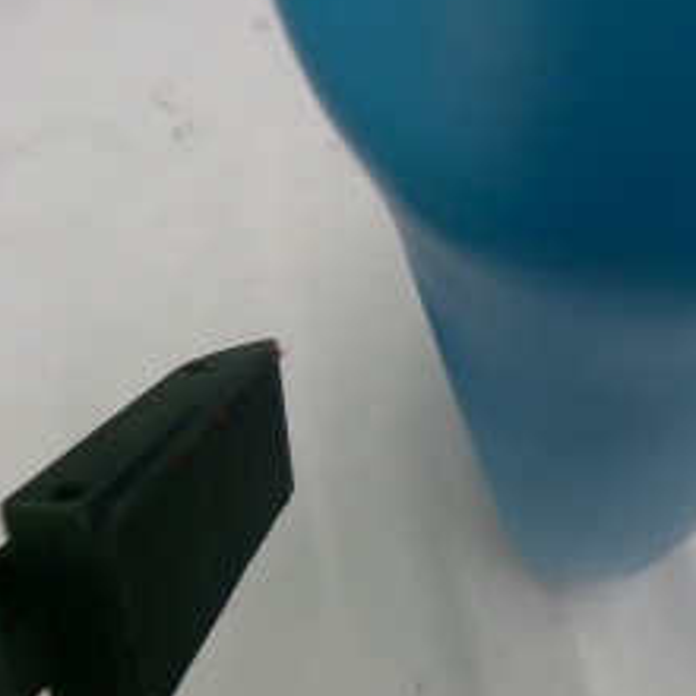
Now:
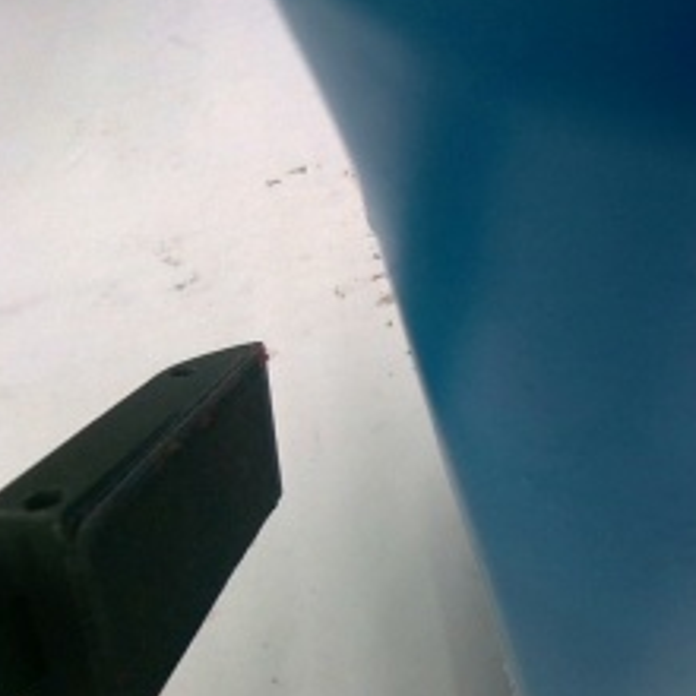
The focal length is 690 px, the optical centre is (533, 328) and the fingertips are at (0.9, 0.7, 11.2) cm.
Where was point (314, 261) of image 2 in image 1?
[308, 112]
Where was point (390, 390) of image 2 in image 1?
[384, 245]
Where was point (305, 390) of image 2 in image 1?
[304, 241]
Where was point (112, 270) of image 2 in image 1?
[107, 113]
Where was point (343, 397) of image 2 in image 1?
[341, 249]
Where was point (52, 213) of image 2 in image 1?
[36, 46]
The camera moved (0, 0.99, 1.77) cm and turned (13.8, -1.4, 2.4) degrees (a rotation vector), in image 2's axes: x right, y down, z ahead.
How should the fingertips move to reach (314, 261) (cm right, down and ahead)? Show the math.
In image 1: (308, 112)
Lens distortion: small
Without the rotation = (308, 112) rotated by (-13.8, 1.4, -2.4) degrees = (331, 294)
Disparity in y = 294 - 261 = 33 px
Pixels from centre = 294 - 328 = -34 px
Depth = (focal length · move down - pixels from centre · move ahead) / disparity = (690 · 0.99 - (-34) · 1.77) / 33 = (683.1 - (-60.18)) / 33 = 743.28 / 33 = 22.5 cm
Right of the camera = (x - centre x) · depth / focal length = (314 - 533) · 22.5 / 690 = -7.1 cm
Down from the camera = (y - centre y) · depth / focal length = (261 - 328) · 22.5 / 690 = -2.2 cm
From the fingertips = (right, down, depth) - fingertips = (-7.1, -2.2, 22.5) - (0.9, 0.7, 11.2) = (-8.0, -2.9, 11.3) cm
If I closed now, would that point be between the fingertips? no
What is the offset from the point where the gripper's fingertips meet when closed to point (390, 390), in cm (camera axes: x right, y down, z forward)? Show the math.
In image 1: (384, 245)
Lens distortion: small
Without the rotation = (384, 245) rotated by (-13.8, 1.4, -2.4) degrees = (402, 418)
Disparity in y = 418 - 390 = 28 px
Pixels from centre = 418 - 328 = 90 px
Depth = (focal length · move down - pixels from centre · move ahead) / disparity = (690 · 0.99 - 90 · 1.77) / 28 = (683.1 - 159.3) / 28 = 523.8 / 28 = 18.7 cm
Right of the camera = (x - centre x) · depth / focal length = (390 - 533) · 18.7 / 690 = -3.9 cm
Down from the camera = (y - centre y) · depth / focal length = (390 - 328) · 18.7 / 690 = 1.7 cm
From the fingertips = (right, down, depth) - fingertips = (-3.9, 1.7, 18.7) - (0.9, 0.7, 11.2) = (-4.8, 1.0, 7.5) cm
If I closed now, would that point be between the fingertips? no
